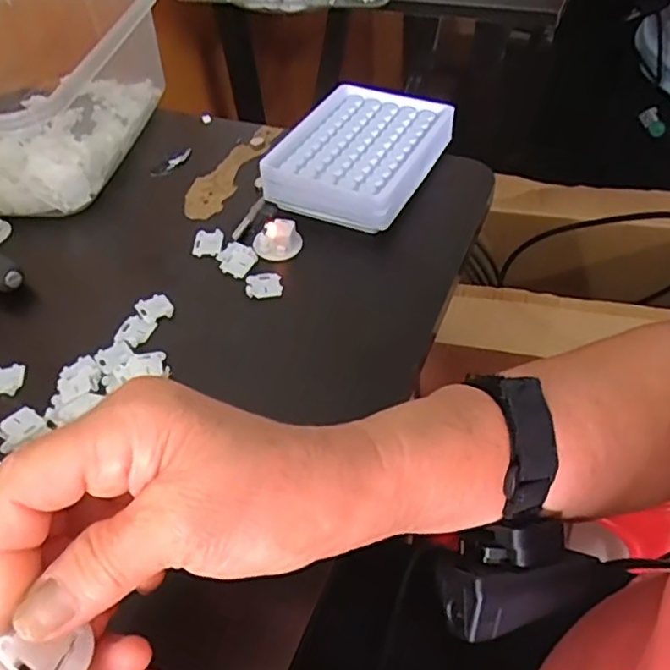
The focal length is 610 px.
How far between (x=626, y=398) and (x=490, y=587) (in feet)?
0.357

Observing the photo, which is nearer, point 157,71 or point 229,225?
point 229,225

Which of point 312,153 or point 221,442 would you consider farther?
point 312,153

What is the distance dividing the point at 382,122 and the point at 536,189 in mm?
343

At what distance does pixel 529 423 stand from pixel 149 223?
0.323 metres

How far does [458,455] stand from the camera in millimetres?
237

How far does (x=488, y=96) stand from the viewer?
851mm

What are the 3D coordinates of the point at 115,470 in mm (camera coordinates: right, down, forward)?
(-68, 42, 187)

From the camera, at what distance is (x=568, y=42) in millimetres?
721

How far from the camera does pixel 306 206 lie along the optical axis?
427 millimetres

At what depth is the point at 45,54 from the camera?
0.590 meters

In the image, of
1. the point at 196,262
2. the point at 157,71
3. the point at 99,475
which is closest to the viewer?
the point at 99,475

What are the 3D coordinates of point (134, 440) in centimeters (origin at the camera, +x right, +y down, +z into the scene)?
(-6.1, 3.2, 18.5)

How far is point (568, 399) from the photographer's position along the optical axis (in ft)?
0.908

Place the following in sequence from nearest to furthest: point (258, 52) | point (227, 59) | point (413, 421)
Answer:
1. point (413, 421)
2. point (227, 59)
3. point (258, 52)

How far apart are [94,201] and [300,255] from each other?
0.185m

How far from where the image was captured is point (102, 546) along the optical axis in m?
0.190

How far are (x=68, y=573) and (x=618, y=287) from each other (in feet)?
2.292

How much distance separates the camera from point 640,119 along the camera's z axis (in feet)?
2.634

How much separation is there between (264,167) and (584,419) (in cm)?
27.0

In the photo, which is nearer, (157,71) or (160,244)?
(160,244)

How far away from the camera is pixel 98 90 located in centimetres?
58.0

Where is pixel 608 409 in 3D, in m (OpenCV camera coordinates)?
(0.125, 0.034, 0.278)
